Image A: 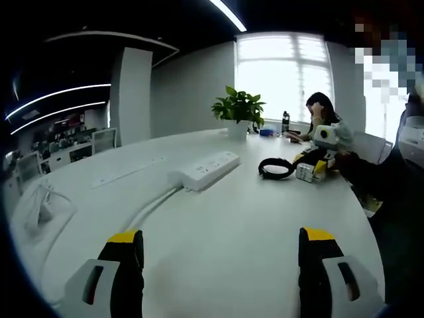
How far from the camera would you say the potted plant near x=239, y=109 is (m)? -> Roughly 0.847m.
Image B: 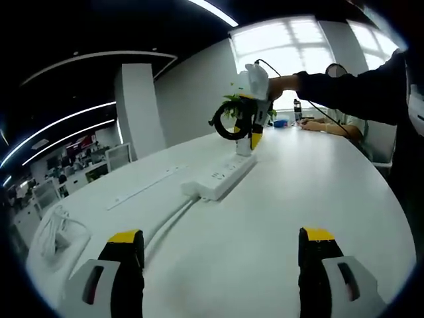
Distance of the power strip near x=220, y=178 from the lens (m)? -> 0.258m.
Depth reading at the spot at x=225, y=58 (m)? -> About 2.023m from the camera.
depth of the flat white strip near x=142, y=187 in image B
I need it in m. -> Roughly 0.357m from the viewpoint.
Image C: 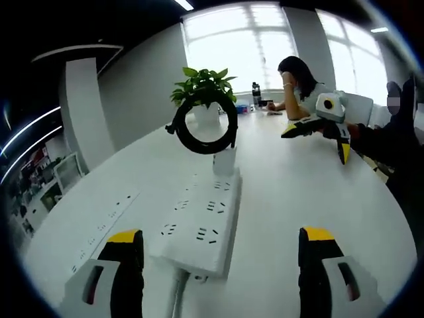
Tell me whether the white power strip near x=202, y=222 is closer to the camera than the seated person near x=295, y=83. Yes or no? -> yes
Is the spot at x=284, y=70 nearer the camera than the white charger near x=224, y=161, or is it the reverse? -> I'd say the white charger near x=224, y=161.
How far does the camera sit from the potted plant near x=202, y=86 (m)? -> The depth is 0.641m.
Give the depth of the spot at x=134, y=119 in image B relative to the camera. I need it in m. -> Roughly 2.227m from the viewpoint.
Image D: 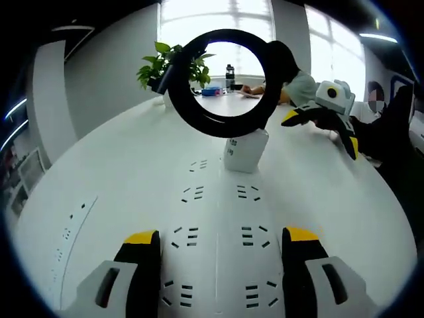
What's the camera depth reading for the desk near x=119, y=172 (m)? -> 0.212m from the camera.
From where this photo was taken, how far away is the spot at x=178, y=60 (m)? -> 0.071m.
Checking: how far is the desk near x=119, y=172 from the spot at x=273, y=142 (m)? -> I'd say 0.305m.
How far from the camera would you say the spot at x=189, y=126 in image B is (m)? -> About 3.034m.
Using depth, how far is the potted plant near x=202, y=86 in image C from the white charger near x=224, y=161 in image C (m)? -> They're about 0.586m apart.
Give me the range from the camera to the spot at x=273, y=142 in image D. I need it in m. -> The depth is 0.269m.
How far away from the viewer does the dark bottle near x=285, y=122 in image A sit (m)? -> Depth: 1.160m.
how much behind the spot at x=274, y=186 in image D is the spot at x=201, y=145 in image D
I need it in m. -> Around 0.098m, I think.
